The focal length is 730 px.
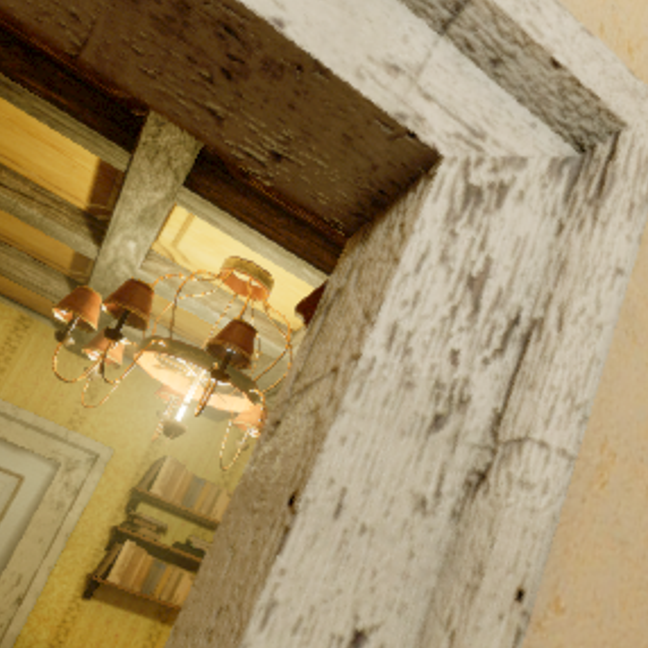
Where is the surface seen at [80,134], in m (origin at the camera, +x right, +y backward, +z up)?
(-0.70, -2.43, 0.53)

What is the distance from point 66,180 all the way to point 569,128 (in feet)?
8.36

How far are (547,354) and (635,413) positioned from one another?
0.18m

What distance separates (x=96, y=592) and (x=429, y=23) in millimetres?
4357

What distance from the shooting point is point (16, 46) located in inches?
92.7

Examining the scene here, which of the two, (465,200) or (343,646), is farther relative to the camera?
(465,200)

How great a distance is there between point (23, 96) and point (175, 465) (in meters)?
2.62

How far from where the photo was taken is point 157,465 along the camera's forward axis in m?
4.50

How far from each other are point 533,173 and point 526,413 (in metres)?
0.27

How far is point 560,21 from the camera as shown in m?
0.74

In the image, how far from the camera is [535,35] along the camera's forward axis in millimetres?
722

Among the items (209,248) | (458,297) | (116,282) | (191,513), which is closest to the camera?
(458,297)

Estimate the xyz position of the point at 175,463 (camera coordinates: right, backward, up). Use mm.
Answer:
(-872, -4521, -876)

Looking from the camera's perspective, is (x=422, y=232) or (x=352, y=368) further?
(x=422, y=232)

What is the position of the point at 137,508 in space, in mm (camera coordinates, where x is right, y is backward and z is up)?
(-1127, -4599, -1172)

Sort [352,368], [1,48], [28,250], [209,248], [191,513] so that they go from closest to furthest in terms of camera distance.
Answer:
[352,368] → [1,48] → [209,248] → [28,250] → [191,513]

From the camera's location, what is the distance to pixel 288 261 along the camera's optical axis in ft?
8.46

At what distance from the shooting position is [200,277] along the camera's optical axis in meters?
3.29

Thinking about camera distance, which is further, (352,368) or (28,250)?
(28,250)

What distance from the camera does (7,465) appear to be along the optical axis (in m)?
4.47

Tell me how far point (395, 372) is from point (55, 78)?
2046 millimetres

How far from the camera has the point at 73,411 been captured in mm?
4631

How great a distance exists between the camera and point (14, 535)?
4371 millimetres
